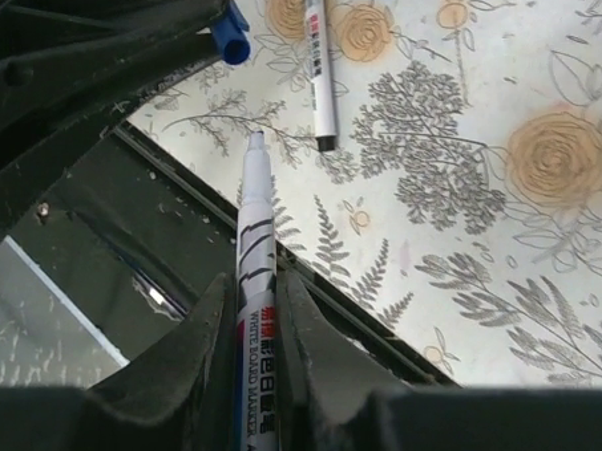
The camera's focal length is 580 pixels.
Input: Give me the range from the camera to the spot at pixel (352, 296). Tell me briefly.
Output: The depth is 29.5 centimetres.
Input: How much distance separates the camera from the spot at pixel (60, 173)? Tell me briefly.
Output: Its depth is about 20.2 centimetres.
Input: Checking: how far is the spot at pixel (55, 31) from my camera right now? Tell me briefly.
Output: I'd estimate 20.6 centimetres.
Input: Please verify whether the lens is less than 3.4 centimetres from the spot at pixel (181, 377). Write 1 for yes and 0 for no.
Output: 0
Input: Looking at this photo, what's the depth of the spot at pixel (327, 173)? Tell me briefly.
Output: Maybe 29.5 centimetres.
